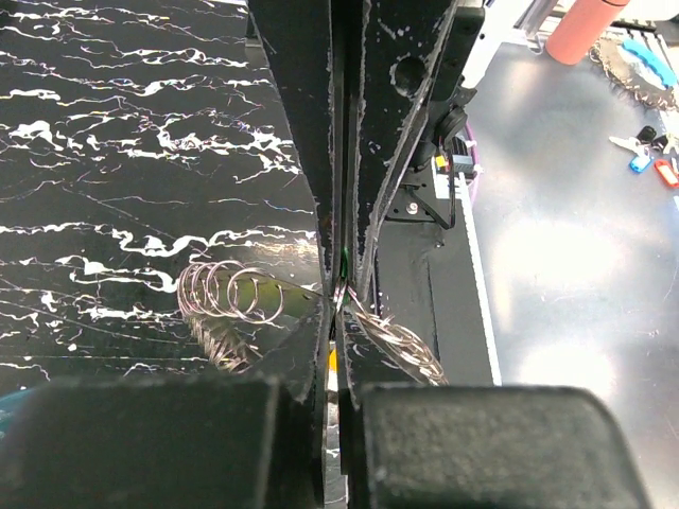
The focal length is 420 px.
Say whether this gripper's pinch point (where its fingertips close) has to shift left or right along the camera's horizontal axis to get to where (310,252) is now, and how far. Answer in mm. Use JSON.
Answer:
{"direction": "left", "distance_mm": 32}

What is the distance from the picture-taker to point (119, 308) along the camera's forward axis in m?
0.40

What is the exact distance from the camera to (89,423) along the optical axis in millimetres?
33

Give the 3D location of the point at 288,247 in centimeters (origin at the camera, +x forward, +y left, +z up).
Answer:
(46.2, 5.9, 1.2)

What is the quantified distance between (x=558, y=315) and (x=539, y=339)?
44mm

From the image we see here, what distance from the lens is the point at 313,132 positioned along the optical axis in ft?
0.36

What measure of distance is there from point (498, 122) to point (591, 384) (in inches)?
14.65

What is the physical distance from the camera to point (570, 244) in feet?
1.76

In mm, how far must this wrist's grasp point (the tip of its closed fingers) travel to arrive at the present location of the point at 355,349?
52

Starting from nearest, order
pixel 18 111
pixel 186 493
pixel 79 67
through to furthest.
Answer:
pixel 186 493, pixel 18 111, pixel 79 67

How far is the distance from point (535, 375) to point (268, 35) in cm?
46.3

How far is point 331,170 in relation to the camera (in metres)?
0.12

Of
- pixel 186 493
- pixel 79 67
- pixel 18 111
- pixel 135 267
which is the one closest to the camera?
pixel 186 493

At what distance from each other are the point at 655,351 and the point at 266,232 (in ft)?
1.59

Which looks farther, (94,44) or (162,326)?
(94,44)

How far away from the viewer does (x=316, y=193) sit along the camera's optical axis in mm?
123

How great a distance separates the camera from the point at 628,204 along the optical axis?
584 millimetres

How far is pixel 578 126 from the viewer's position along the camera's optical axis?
63.1cm

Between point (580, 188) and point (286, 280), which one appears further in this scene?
point (580, 188)

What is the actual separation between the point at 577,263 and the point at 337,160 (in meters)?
0.51

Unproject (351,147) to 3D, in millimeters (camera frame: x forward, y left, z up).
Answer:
(116, -3, 31)

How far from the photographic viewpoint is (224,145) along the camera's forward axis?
0.50 m

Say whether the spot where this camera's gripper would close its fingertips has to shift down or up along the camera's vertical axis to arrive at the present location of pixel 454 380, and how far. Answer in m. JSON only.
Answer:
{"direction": "down", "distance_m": 0.108}

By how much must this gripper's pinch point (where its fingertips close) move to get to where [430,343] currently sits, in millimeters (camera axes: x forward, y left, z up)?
(296, -98, -72)

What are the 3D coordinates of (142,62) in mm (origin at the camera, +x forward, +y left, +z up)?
(529, 256, 254)

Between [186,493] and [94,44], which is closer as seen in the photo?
[186,493]

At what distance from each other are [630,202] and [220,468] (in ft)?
2.31
